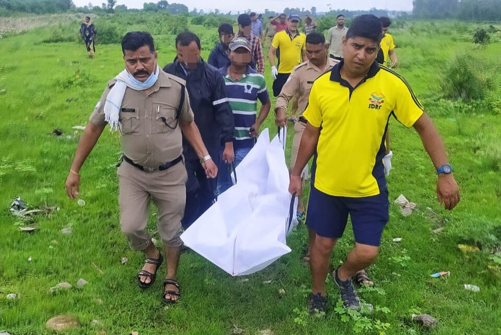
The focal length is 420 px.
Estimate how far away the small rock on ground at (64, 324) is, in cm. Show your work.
Edge pixels: (45, 323), (79, 323)
Actual size ≈ 24.6 cm
Apparent size = 79 − 45 = 34 px
Distance = focal length × actual size ÷ apparent size = 420 × 24.6 ÷ 34 = 303.9 cm
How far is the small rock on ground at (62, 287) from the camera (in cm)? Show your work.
Edge pixels: (49, 289), (71, 284)
Actual size ≈ 18.3 cm
Apparent size = √((71 − 49)² + (289 − 284)²) = 23 px
Distance = focal length × actual size ÷ apparent size = 420 × 18.3 ÷ 23 = 334.2 cm
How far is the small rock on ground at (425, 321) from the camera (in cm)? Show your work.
Edge pixels: (414, 314), (435, 326)
Actual size ≈ 17.2 cm
Apparent size = √((435 − 414)² + (326 − 314)²) = 24 px
Distance = focal length × actual size ÷ apparent size = 420 × 17.2 ÷ 24 = 301.0 cm
